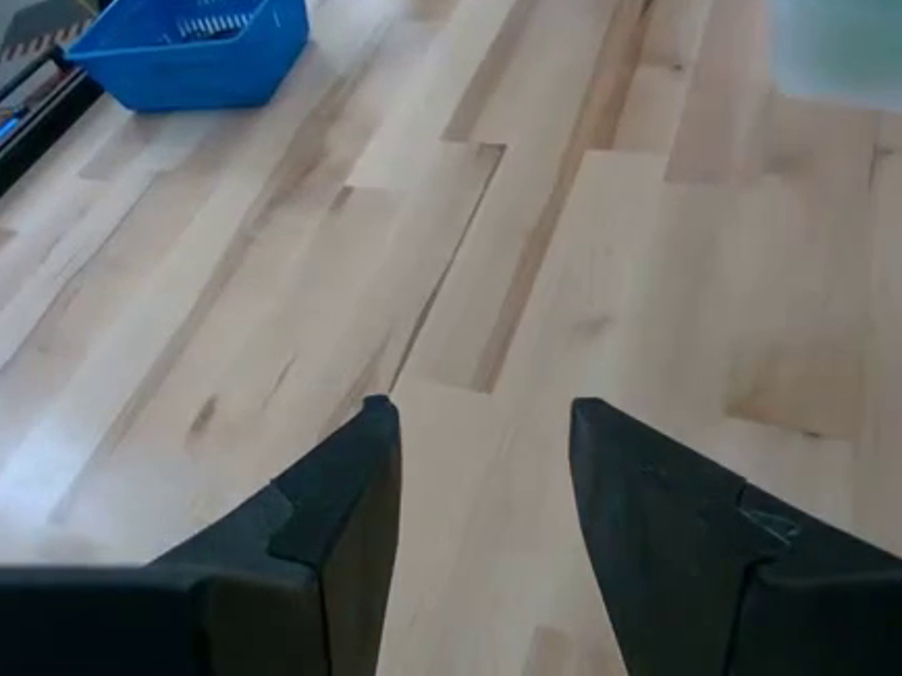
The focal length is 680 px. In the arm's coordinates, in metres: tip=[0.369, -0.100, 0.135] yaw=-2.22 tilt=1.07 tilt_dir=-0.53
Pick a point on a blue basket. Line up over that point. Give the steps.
Blue basket: pixel (167, 63)
Where the gripper would land: (547, 650)
Gap right in the picture: about -0.209 m
Gap up in the picture: about 0.356 m
Picture right, in the arm's axes = (cos(yaw), sin(yaw)) = (cos(-2.22), sin(-2.22)) = (-0.605, -0.797)
Picture up, in the arm's axes = (-sin(yaw), cos(yaw)) = (0.797, -0.605)
Move = gap right * picture right + gap up * picture up = -0.209 * (-0.605, -0.797) + 0.356 * (0.797, -0.605) = (0.410, -0.049) m
Target = tip + move = (0.369, -0.100) + (0.410, -0.049) = (0.779, -0.149) m
Length of the move = sqrt(0.410^2 + (-0.049)^2) = 0.413 m
Already lined up (within 0.02 m)? 0.413 >= 0.02, so no
